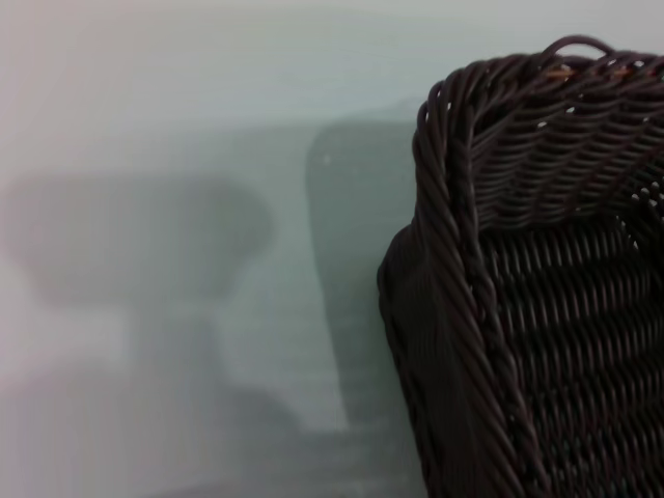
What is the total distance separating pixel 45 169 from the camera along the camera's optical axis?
0.289 metres

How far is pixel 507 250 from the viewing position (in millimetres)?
325

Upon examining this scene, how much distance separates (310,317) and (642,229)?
192 millimetres

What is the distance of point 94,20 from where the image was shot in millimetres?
320

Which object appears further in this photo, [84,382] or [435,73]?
[435,73]

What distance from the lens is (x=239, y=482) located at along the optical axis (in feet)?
0.872

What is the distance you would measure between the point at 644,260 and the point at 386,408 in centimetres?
16.8

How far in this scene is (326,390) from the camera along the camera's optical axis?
0.958ft

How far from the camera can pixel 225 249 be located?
0.301 m

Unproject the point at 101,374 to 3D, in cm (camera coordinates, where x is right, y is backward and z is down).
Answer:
(-9.4, -26.6, 5.1)

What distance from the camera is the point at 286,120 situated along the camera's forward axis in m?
0.333

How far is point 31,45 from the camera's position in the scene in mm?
306

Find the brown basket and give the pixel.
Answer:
(541, 292)

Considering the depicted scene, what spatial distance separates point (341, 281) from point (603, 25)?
10.58 inches

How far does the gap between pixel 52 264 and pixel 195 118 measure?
3.91 inches

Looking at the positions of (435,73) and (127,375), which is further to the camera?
(435,73)

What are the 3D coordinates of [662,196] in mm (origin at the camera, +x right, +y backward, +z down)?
(180, -340, -29)
